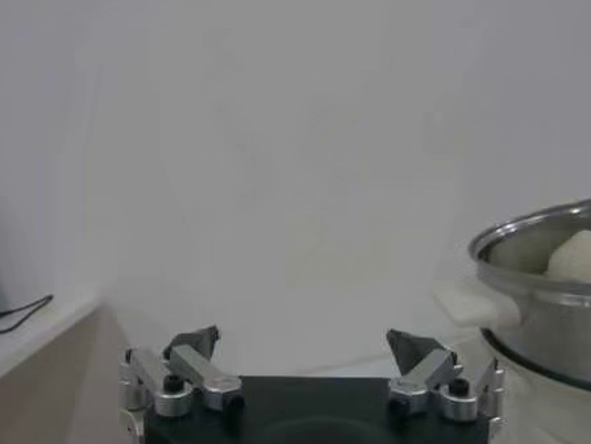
Estimate how far the surface at [87, 52] lies from the surface at [19, 353] in the physical scene.
A: 0.75 metres B: 0.44 metres
B
Let me know the depth of the surface at [19, 353].
A: 1.58 metres B: 1.06 metres C: 0.72 metres D: 0.48 metres
D
Estimate depth: the surface at [178, 82].
A: 0.20 metres B: 1.17 metres C: 0.65 metres D: 0.36 metres
C
What is the depth value of the surface at [377, 117]?
A: 2.74 metres B: 0.66 metres C: 1.71 metres D: 1.06 metres
B
What's the distance between the surface at [377, 117] and the surface at [169, 224]?
A: 0.36 metres B: 0.66 metres
A
